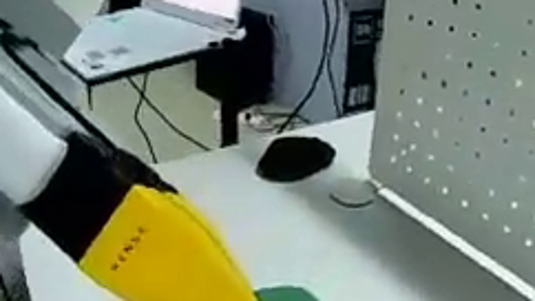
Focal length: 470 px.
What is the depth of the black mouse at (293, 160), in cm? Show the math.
Real span: about 9.1 cm
Edges: (259, 160), (332, 160)
Apparent span = 332 - 259 = 73 px
Distance from the camera = focal length * real span / apparent span = 470 * 9.1 / 73 = 58.6 cm
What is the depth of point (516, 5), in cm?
33.2
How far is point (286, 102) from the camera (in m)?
2.717
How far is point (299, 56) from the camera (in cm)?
255.6
